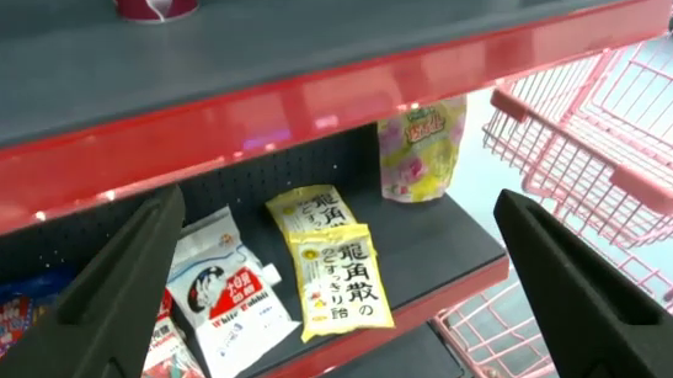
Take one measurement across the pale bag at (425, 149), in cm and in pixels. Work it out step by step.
Real size: about 14.5 cm
Edge pixels: (379, 153), (459, 147)
Size in pixels = sqrt((459 - 379)^2 + (153 - 147)^2) = 80 px
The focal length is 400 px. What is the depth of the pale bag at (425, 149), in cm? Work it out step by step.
Distance = focal length * real size / size in pixels = 400 * 14.5 / 80 = 72.5 cm
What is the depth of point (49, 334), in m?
0.073
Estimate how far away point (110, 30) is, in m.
0.298
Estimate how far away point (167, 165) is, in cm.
23.7
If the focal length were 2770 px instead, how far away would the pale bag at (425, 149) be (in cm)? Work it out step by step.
Distance = focal length * real size / size in pixels = 2770 * 14.5 / 80 = 502.1 cm
